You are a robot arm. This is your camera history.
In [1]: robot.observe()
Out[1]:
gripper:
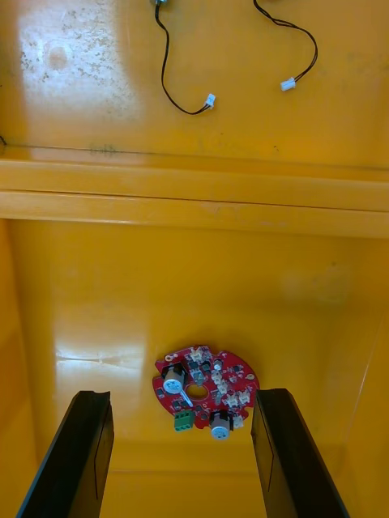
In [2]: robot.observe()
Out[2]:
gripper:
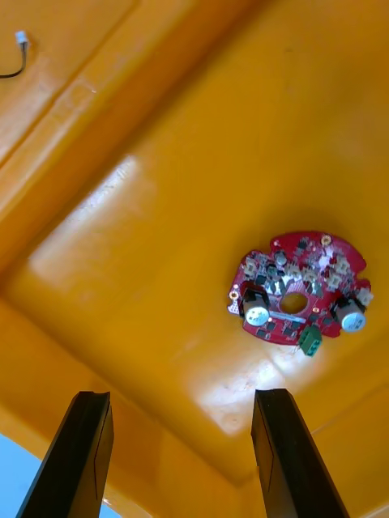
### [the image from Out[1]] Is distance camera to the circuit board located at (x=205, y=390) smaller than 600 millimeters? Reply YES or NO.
YES

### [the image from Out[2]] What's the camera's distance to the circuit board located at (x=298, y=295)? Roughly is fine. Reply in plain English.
Approximately 220 millimeters.

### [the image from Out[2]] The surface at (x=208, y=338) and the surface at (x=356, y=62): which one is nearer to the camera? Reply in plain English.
The surface at (x=356, y=62) is closest.

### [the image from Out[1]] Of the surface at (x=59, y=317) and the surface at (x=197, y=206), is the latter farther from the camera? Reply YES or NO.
NO

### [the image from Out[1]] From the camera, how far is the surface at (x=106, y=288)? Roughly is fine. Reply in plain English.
It's roughly 253 millimeters from the lens.

